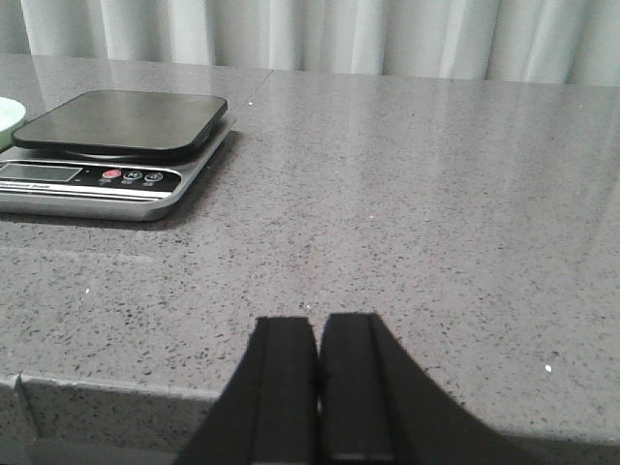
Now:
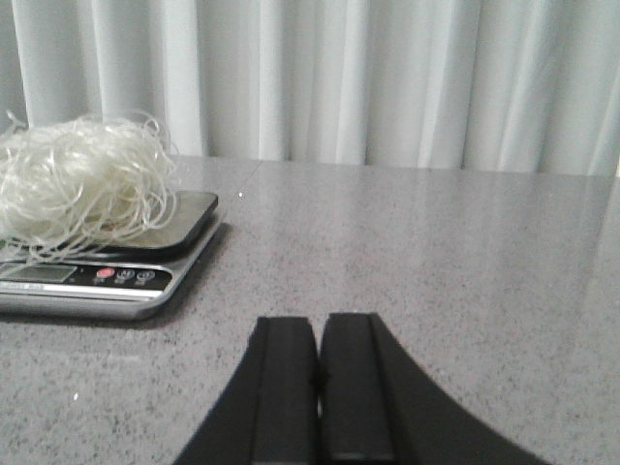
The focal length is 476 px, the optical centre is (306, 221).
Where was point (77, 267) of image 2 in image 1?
[83, 168]
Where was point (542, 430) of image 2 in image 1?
[565, 330]
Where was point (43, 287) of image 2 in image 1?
[48, 186]
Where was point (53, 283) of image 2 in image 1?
[58, 183]
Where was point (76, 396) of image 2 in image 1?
[87, 291]
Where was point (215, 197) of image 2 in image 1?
[224, 101]
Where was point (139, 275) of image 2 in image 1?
[146, 177]
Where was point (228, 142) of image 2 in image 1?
[236, 51]
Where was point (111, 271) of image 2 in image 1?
[118, 172]
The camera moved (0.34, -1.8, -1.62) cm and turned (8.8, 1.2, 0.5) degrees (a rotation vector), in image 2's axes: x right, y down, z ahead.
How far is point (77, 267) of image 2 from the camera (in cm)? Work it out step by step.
Match in image 1: (83, 168)
Lens distortion: small
With the camera's turn undone = (83, 168) rotated by (-8.8, -1.2, -0.5) degrees = (72, 243)
Disparity in y = 243 - 267 = -24 px
Pixels from centre = 243 - 221 = 22 px
Depth = (focal length · move down - pixels from centre · move ahead) / disparity = (476 · (-1.8) - 22 · (-1.62)) / (-24) = (-856.8 - (-35.64)) / (-24) = -821.16 / (-24) = 34.2 cm
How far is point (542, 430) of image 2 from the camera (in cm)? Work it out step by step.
Match in image 1: (565, 330)
Lens distortion: small
With the camera's turn undone = (565, 330) rotated by (-8.8, -1.2, -0.5) degrees = (566, 406)
Disparity in x = 566 - 542 = 24 px
Pixels from centre = 566 - 306 = 260 px
Depth = (focal length · move right - pixels from centre · move ahead) / disparity = (476 · 0.34 - 260 · (-1.62)) / 24 = (161.84 - (-421.2)) / 24 = 583.04 / 24 = 24.3 cm
